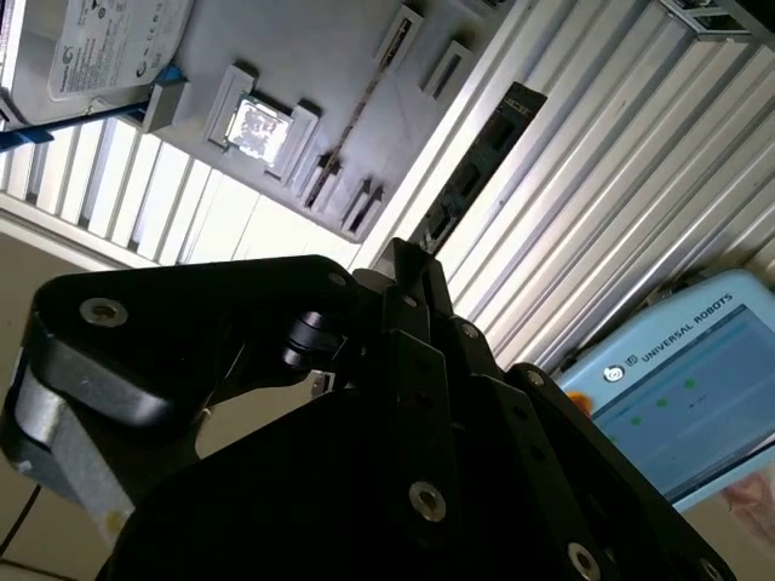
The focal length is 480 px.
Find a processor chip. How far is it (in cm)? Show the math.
Location: (259, 127)
Opposite edges: (233, 117), (284, 143)
Span in pixels = √((284 - 233)² + (143 - 117)²) = 57 px
Real span ≈ 3.7 cm
Distance = focal length · real span / span in pixels = 480 · 3.7 / 57 = 31.2 cm
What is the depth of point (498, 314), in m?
0.410
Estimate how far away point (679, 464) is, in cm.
44.9
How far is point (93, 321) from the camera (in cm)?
7.2
